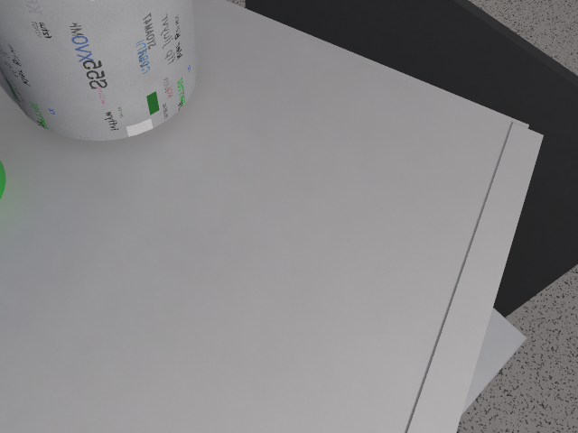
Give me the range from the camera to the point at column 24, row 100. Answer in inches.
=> 8.9
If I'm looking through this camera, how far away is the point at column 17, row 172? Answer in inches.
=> 9.2
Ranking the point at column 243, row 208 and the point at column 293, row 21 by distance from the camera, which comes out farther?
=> point at column 293, row 21
